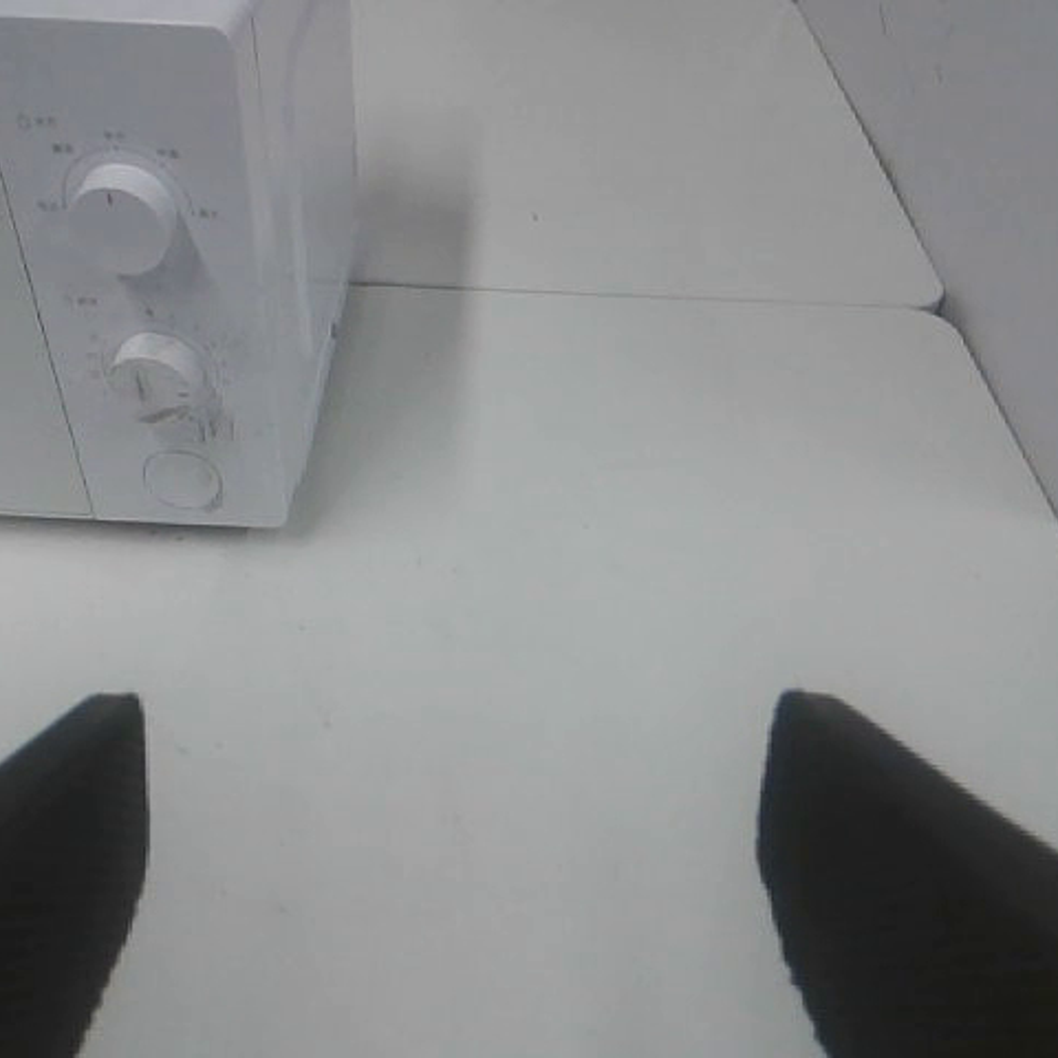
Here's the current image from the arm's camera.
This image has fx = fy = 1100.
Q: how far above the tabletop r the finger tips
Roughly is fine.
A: The drop is 29 centimetres.
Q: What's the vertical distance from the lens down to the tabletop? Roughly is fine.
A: It's 40 centimetres up.
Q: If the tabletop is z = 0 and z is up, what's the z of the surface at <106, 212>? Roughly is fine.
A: Its height is 19 centimetres.
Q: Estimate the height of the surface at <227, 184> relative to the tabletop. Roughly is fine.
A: It's 20 centimetres up.
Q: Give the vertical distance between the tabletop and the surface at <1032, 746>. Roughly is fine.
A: It's 0 centimetres up.
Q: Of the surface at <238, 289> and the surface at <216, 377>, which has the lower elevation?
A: The surface at <216, 377> is lower.
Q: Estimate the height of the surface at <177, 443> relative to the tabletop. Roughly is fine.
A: Its height is 7 centimetres.
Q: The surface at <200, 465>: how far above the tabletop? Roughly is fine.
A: It's 6 centimetres up.
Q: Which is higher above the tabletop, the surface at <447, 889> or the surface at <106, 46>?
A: The surface at <106, 46> is higher.
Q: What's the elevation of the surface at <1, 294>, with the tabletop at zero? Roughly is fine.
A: Its height is 14 centimetres.
